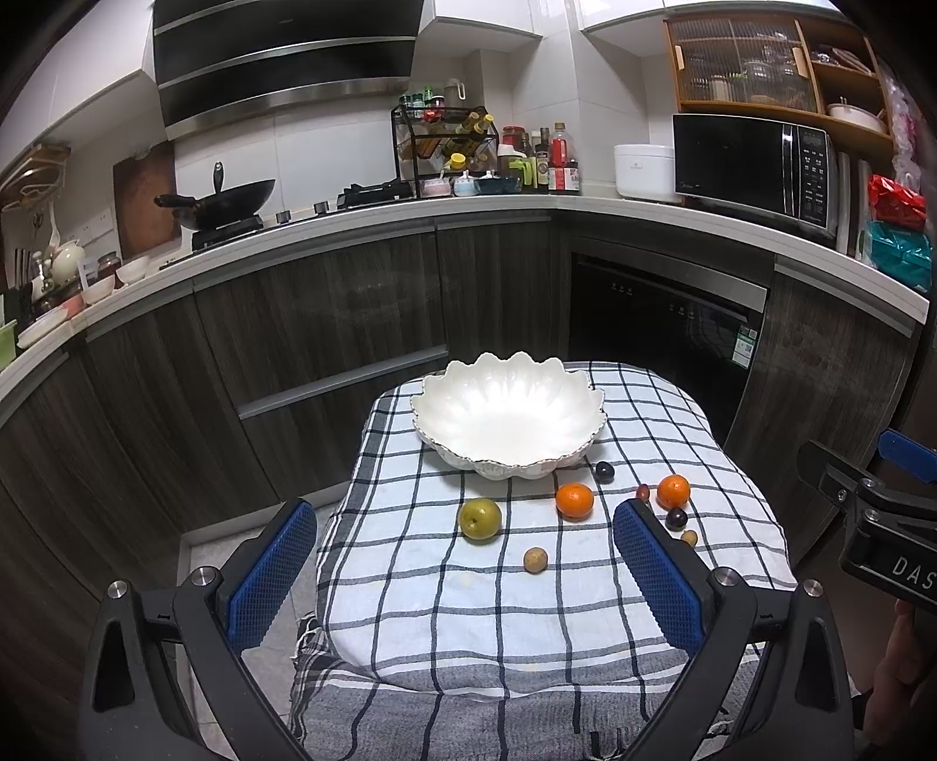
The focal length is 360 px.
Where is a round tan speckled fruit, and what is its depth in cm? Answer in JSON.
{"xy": [534, 558], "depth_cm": 34.0}
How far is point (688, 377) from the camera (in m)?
0.724
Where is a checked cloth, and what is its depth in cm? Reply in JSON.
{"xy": [431, 648], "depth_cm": 27.3}
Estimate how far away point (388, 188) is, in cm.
87.7
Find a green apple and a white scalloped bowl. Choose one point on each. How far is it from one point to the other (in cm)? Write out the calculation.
Green apple: at (479, 516), depth ≈ 37.4 cm
White scalloped bowl: at (519, 415), depth ≈ 58.4 cm
Difference across the image ≈ 12.3 cm
Depth difference = 58.4 − 37.4 = 21.0 cm
Distance = √(difference across the image² + depth difference²) = √(12.3² + 21.0²) = 24.3 cm
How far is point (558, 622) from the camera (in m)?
0.289
